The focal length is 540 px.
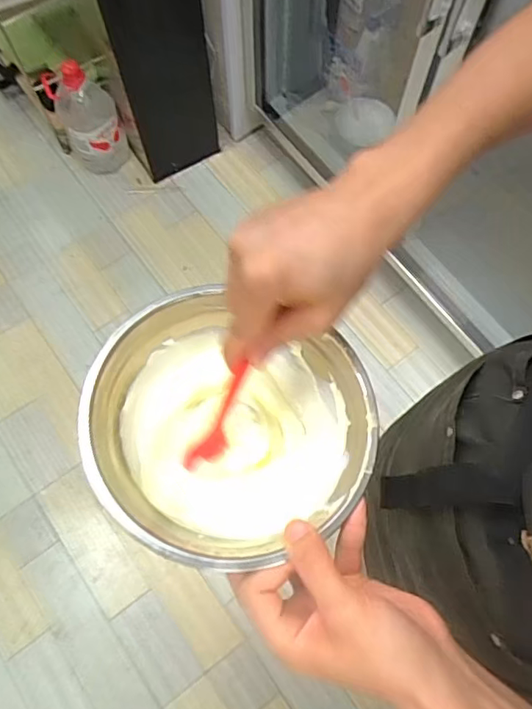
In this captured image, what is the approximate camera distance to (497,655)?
0.406 metres

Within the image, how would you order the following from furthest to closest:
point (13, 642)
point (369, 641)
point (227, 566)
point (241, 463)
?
point (13, 642) → point (241, 463) → point (227, 566) → point (369, 641)

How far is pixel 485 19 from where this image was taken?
843 millimetres

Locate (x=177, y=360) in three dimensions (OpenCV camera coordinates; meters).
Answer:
(-0.067, 0.004, 0.409)

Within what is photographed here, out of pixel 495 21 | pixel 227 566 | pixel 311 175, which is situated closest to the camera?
pixel 227 566

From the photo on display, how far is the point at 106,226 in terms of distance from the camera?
1.604 meters

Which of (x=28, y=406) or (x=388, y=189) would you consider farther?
(x=28, y=406)

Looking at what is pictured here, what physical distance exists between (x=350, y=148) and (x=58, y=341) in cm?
96.8

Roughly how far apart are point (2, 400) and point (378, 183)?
54.51 inches

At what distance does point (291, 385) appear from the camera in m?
0.430

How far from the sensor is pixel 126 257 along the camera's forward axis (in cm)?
155.8

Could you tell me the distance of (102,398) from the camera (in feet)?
1.170

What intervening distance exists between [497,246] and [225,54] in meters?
0.929

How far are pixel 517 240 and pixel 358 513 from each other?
1.444 meters

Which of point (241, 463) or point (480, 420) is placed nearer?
point (241, 463)

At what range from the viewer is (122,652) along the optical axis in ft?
4.021

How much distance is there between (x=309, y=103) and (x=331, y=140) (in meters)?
0.161

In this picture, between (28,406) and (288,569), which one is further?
(28,406)

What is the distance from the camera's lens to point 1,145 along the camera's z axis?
1711 millimetres

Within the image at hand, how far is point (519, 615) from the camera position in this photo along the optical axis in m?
0.388

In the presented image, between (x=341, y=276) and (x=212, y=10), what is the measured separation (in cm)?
133.7

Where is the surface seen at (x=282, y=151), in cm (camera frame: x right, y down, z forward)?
(5.0, -61.8, 164.3)

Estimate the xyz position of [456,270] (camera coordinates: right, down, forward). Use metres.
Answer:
(0.578, -0.255, 1.637)
